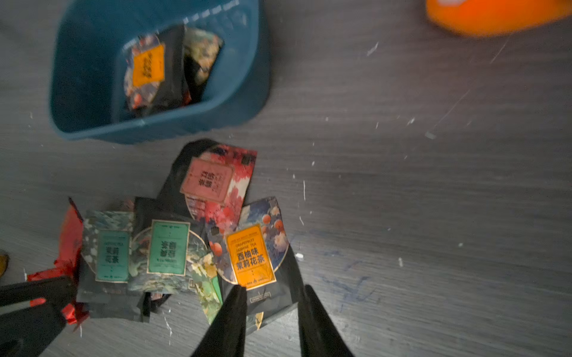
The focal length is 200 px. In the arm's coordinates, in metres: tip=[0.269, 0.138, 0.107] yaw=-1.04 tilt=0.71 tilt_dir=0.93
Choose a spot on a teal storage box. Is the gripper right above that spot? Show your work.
Teal storage box: at (100, 25)
Spot straight below the gripper: (311, 258)
Gap right in the picture ≈ -0.238 m
Gap up in the picture ≈ 0.248 m
Picture right, in the arm's axes = (cos(yaw), sin(yaw)) = (cos(-1.04), sin(-1.04)) = (0.506, -0.862)
Picture up, in the arm's axes = (-sin(yaw), cos(yaw)) = (0.862, 0.506)
Move = gap right * picture right + gap up * picture up = -0.238 * (0.506, -0.862) + 0.248 * (0.862, 0.506) = (0.093, 0.331) m
New position = tip + move = (0.269, 0.138) + (0.093, 0.331) = (0.362, 0.469) m
Distance to move = sqrt(0.093^2 + 0.331^2) = 0.344 m
Lined up (within 0.02 m)? 0.344 >= 0.02, so no
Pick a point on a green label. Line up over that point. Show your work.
Green label: at (169, 233)
Spot straight below the gripper: (311, 258)
Gap right in the picture ≈ -0.136 m
Gap up in the picture ≈ 0.019 m
Picture right, in the arm's axes = (cos(yaw), sin(yaw)) = (cos(-1.04), sin(-1.04)) = (0.506, -0.862)
Picture up, in the arm's axes = (-sin(yaw), cos(yaw)) = (0.862, 0.506)
Move = gap right * picture right + gap up * picture up = -0.136 * (0.506, -0.862) + 0.019 * (0.862, 0.506) = (-0.052, 0.127) m
New position = tip + move = (0.269, 0.138) + (-0.052, 0.127) = (0.217, 0.265) m
Distance to move = sqrt((-0.052)^2 + 0.127^2) = 0.137 m
Lined up before moving (within 0.02 m)? 0.137 >= 0.02, so no
